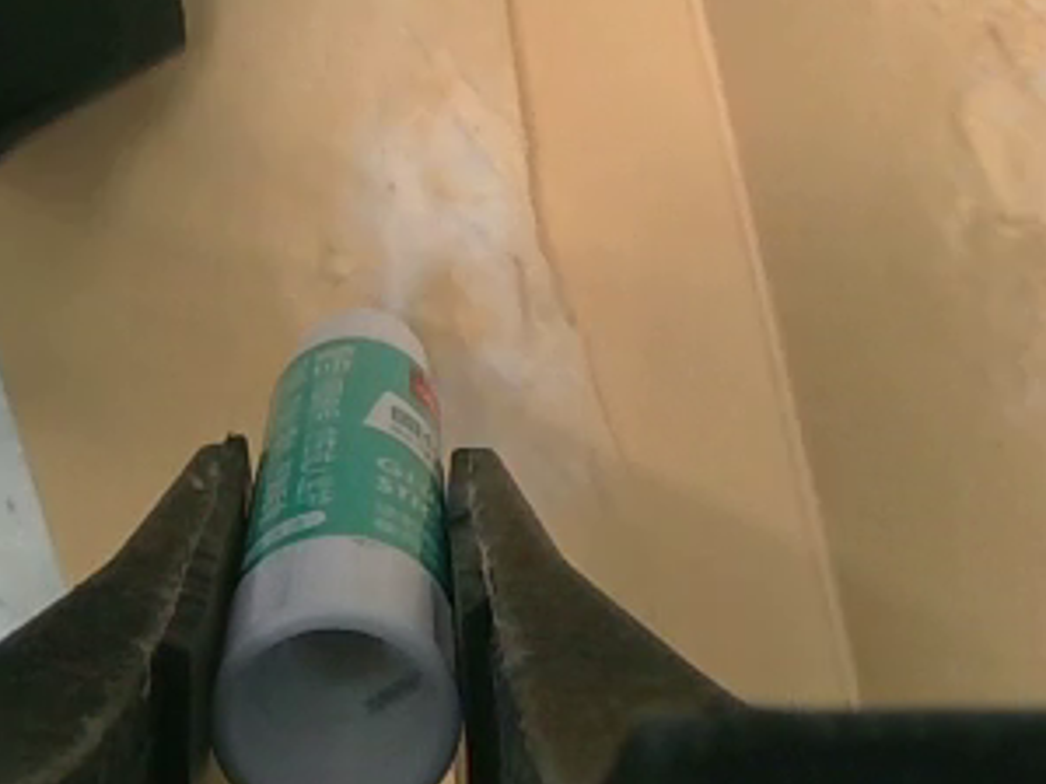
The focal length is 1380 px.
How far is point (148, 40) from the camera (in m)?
0.180
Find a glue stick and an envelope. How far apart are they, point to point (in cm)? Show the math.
Glue stick: pixel (334, 687), depth ≈ 11.0 cm
Envelope: pixel (676, 33), depth ≈ 18.5 cm
Gap across the image ≈ 7.9 cm
Depth gap = 18.5 - 11.0 = 7.5 cm
Total distance = sqrt(gap across the image^2 + depth gap^2) = sqrt(7.9^2 + 7.5^2) = 10.9 cm
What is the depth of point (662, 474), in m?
0.195
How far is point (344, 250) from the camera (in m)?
0.193
